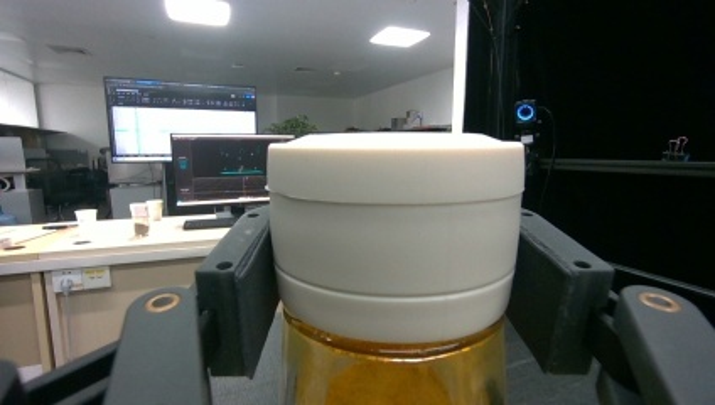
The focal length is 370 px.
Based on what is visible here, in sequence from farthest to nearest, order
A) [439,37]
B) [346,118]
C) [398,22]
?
[346,118] → [439,37] → [398,22]

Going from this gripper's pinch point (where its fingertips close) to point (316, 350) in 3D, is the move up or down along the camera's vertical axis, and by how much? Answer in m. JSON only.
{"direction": "down", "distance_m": 0.022}

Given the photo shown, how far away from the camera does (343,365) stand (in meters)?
0.069

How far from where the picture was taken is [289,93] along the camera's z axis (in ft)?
16.787

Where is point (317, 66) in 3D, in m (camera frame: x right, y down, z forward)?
(-0.435, -1.563, 4.210)

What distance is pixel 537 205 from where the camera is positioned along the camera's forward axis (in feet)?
3.968

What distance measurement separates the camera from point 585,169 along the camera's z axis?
104.4 cm

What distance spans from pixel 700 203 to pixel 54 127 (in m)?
6.021

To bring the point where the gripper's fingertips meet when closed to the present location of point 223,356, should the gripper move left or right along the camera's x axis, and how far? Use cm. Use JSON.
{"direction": "left", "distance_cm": 3.7}

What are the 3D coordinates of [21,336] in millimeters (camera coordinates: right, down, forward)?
(-1090, 439, 1184)

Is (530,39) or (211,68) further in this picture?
(211,68)

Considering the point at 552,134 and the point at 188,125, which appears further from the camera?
the point at 188,125

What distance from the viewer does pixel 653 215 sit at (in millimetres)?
936

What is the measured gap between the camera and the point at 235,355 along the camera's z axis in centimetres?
7.3

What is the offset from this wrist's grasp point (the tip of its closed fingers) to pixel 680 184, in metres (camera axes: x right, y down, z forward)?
(0.779, -0.049, 0.768)

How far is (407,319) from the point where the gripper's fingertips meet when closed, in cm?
5.0

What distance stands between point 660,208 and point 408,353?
114.9cm

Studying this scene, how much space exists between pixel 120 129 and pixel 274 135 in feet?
8.151

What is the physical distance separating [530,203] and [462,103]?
0.406 meters

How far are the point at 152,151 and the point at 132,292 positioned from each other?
2582 millimetres

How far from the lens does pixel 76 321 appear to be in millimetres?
1201

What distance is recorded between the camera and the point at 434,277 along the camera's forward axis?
64 mm

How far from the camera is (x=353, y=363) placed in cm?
6.8

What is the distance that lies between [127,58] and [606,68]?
4.563 meters

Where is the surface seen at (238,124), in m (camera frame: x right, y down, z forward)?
(-1.144, -0.763, 3.568)

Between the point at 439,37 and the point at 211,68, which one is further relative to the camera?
the point at 211,68

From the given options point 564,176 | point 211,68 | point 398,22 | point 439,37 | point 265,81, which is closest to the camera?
point 564,176
